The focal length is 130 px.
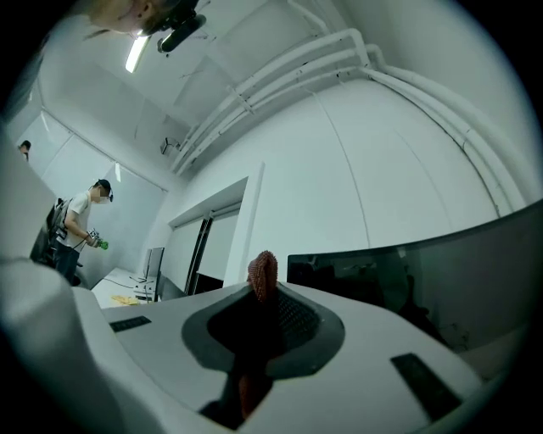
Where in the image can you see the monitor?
(425, 272)

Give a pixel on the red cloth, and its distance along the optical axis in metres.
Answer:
[262,275], 0.089 metres

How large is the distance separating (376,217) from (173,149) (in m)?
3.093

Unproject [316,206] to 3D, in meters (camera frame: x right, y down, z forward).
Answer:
(0.175, -0.046, 0.464)

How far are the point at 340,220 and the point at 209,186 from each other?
1.328 meters

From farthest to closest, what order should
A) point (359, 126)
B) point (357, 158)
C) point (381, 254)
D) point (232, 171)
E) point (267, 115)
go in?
1. point (267, 115)
2. point (232, 171)
3. point (359, 126)
4. point (357, 158)
5. point (381, 254)

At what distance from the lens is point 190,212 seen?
56.90 inches

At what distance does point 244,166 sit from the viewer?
0.994m

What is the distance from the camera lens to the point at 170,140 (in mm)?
1912

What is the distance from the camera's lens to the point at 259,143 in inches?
40.97

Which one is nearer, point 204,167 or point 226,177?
point 226,177

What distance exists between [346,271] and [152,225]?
108.93 inches

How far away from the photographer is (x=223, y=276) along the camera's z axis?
0.837m

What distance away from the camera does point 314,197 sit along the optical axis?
19.05 inches

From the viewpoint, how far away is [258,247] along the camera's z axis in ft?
1.779

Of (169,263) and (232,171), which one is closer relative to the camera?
(232,171)

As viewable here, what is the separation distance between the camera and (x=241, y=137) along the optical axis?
1.506 metres

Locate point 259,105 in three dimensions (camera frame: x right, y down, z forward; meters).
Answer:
(-0.113, -1.237, 1.125)

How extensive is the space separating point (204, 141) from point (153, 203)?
146.6cm
